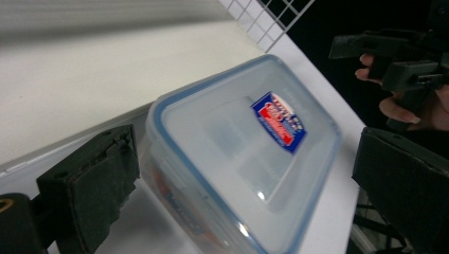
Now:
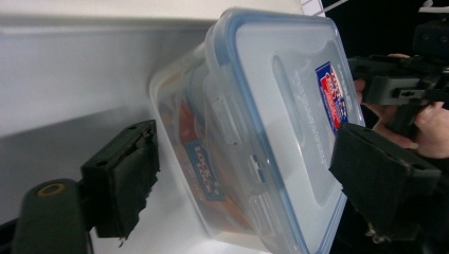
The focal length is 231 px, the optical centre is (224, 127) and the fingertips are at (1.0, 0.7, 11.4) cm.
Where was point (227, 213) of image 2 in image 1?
[212, 241]
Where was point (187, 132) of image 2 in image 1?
[163, 188]
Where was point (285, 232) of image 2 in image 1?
[240, 243]
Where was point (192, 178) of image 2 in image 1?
[180, 221]
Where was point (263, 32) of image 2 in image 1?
[187, 102]
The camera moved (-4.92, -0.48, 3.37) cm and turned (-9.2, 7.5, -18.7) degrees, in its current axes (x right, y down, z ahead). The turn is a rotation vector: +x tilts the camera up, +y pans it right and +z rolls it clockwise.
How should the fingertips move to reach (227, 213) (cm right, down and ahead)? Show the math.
Match in image 1: (212, 241)
Lens distortion: small
Without the rotation = (212, 241) rotated by (9.2, -7.5, 18.7) degrees = (154, 187)
Disparity in x = 154 - 227 = -73 px
Pixels from centre = 154 - 224 = -70 px
Depth = (focal length × move right - pixels from centre × move ahead) / disparity = (231 × (-4.92) - (-70) × 3.37) / (-73) = (-1136.52 - (-235.9)) / (-73) = -900.62 / (-73) = 12.3 cm
Right of the camera = (x - centre x) × depth / focal length = (227 - 224) × 12.3 / 231 = 0.2 cm
Down from the camera = (y - centre y) × depth / focal length = (213 - 127) × 12.3 / 231 = 4.6 cm
From the fingertips = (right, down, depth) - fingertips = (0.2, 4.6, 12.3) - (1.0, 0.7, 11.4) = (-0.8, 3.9, 0.9) cm
Is that point where the fingertips would close? no
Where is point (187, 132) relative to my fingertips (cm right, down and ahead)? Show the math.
Match in image 1: (163, 188)
Lens distortion: small
Without the rotation = (163, 188) rotated by (9.2, -7.5, 18.7) degrees = (120, 124)
Disparity in x = 120 - 187 = -67 px
Pixels from centre = 120 - 224 = -104 px
Depth = (focal length × move right - pixels from centre × move ahead) / disparity = (231 × (-4.92) - (-104) × 3.37) / (-67) = (-1136.52 - (-350.48)) / (-67) = -786.04 / (-67) = 11.7 cm
Right of the camera = (x - centre x) × depth / focal length = (187 - 224) × 11.7 / 231 = -1.9 cm
Down from the camera = (y - centre y) × depth / focal length = (132 - 127) × 11.7 / 231 = 0.3 cm
From the fingertips = (right, down, depth) - fingertips = (-1.9, 0.3, 11.7) - (1.0, 0.7, 11.4) = (-2.9, -0.4, 0.3) cm
Is that point where the fingertips would close? maybe
